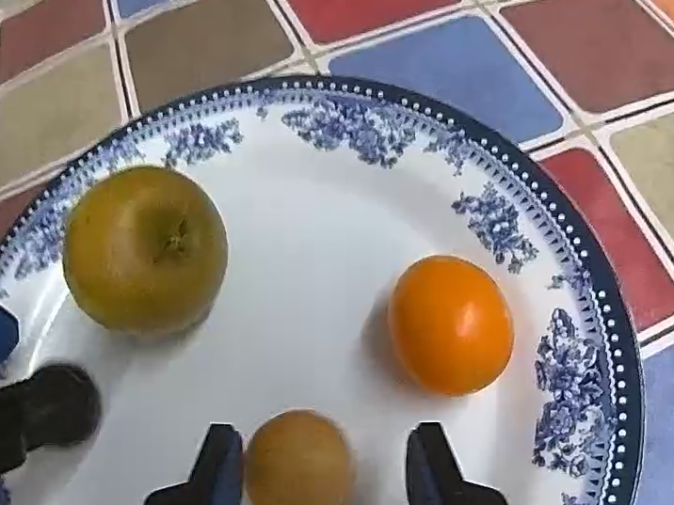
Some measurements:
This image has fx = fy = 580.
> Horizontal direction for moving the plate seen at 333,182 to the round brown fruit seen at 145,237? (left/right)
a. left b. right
a.
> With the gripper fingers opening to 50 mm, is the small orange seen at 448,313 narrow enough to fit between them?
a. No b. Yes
b.
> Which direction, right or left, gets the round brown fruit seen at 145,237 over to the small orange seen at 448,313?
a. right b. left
a.
